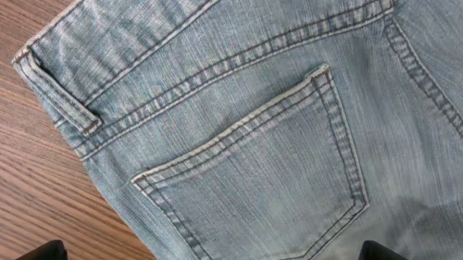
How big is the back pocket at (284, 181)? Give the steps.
Real span ≈ 13.3 cm
Opposite edges: (186, 240), (352, 141)
Span in the image = √((352 − 186)² + (240 − 141)²) = 193 px
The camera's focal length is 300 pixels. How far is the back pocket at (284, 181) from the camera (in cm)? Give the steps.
Depth = focal length × real span ÷ span in the image = 300 × 13.3 ÷ 193 = 20.7 cm
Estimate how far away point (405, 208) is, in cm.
21.2
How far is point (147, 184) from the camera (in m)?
0.200
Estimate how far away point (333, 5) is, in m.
0.158
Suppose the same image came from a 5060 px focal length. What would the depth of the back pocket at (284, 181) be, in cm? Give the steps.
Depth = focal length × real span ÷ span in the image = 5060 × 13.3 ÷ 193 = 348.7 cm
